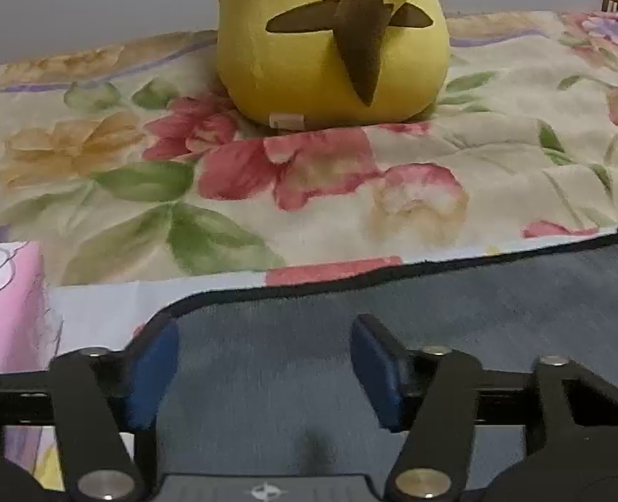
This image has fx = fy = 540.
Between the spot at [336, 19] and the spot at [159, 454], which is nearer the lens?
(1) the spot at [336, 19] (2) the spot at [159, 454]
2
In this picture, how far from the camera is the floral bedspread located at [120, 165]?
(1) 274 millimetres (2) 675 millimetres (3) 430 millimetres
3
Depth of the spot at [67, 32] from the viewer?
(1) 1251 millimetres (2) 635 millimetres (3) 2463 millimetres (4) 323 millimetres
1
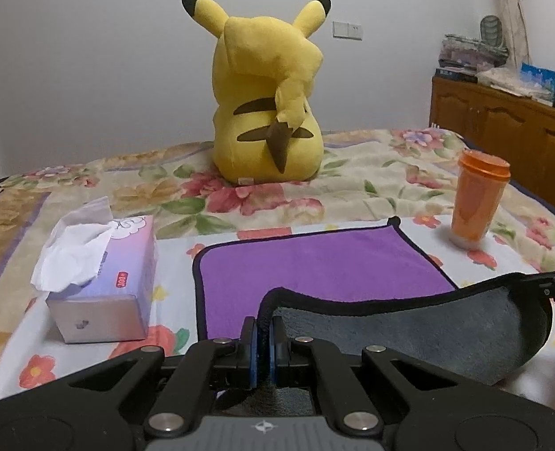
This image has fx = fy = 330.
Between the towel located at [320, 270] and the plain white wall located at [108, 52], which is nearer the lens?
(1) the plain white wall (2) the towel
2
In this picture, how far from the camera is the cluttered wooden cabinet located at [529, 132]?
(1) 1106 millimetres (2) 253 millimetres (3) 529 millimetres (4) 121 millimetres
1
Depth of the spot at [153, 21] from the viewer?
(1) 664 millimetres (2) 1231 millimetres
2
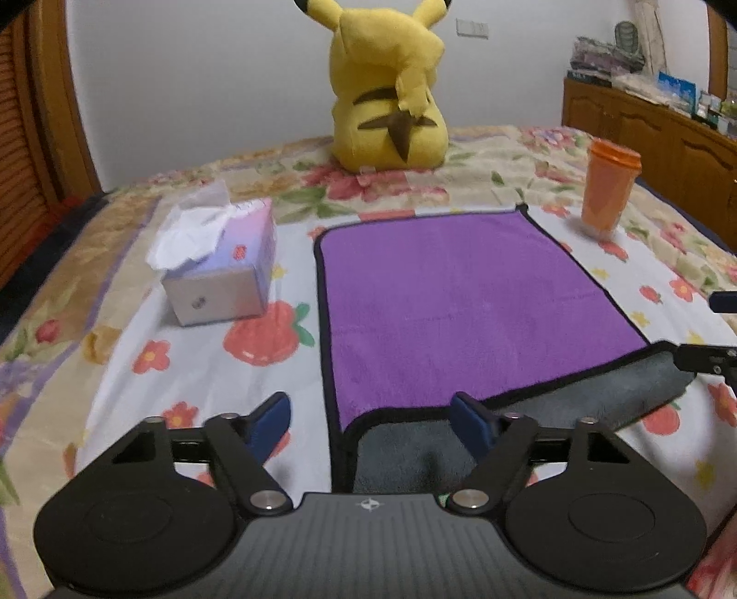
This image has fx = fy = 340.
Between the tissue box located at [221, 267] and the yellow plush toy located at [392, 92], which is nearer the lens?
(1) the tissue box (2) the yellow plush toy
1
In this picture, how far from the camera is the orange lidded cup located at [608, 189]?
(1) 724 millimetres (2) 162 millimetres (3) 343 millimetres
3
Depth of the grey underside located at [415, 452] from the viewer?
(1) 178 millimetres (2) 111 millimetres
1
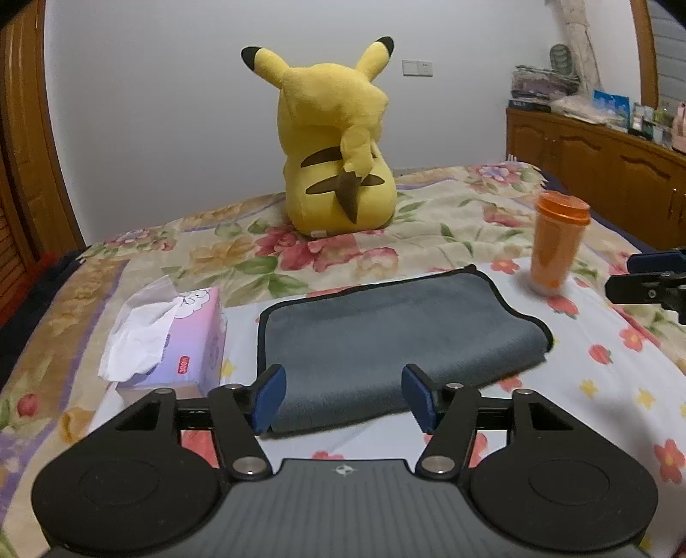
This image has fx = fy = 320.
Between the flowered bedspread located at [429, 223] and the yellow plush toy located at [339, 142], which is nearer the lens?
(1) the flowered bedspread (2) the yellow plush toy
2
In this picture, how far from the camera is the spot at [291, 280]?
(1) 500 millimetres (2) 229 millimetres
1
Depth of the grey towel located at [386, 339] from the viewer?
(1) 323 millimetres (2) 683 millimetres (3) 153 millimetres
1
